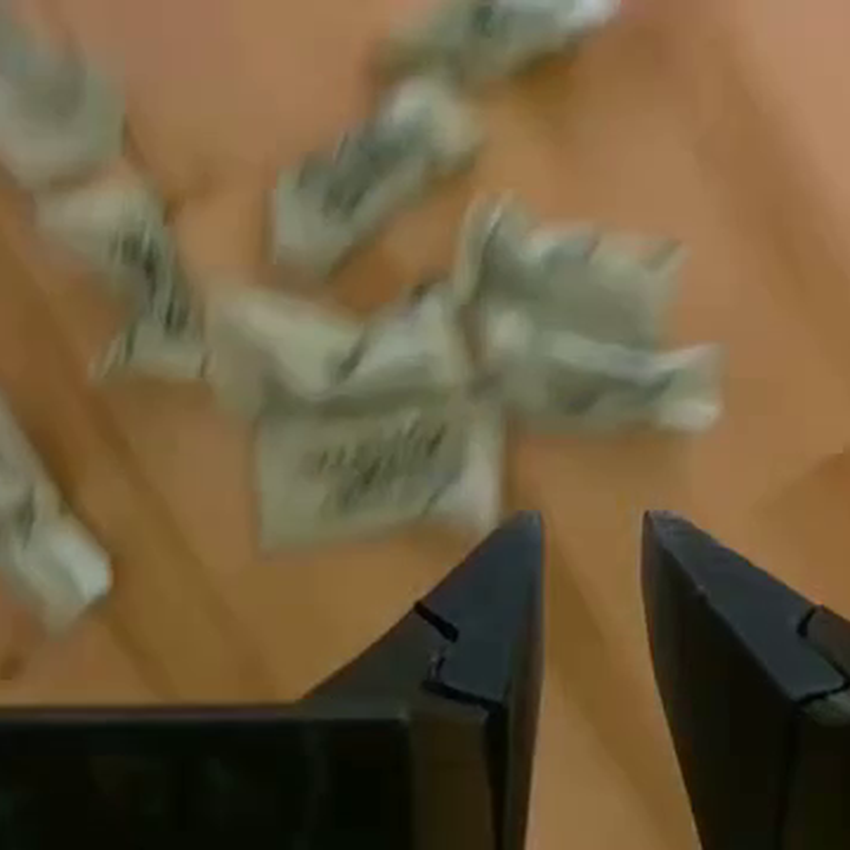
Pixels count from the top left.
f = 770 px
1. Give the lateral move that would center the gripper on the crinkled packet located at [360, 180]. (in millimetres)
Best guess: 53 millimetres left.
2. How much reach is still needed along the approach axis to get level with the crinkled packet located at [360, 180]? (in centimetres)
9.7 centimetres from the fingertips.
